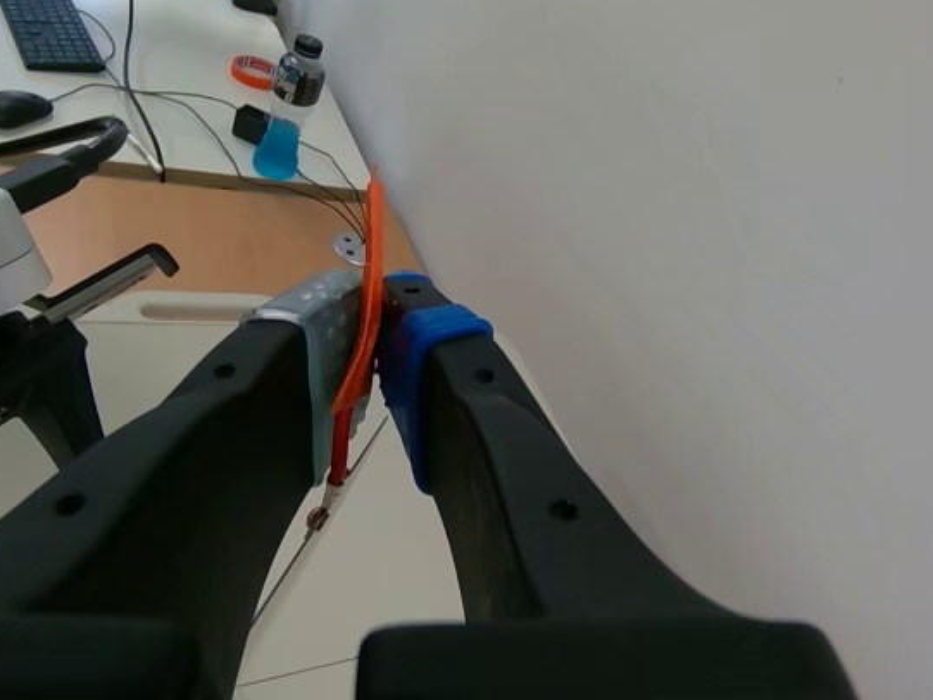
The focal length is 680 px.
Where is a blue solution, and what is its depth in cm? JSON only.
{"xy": [278, 149], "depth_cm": 101.9}
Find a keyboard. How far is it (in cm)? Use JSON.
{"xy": [52, 37], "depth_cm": 105.6}
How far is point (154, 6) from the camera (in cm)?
129.3
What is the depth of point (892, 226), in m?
0.492
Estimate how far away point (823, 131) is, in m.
0.534
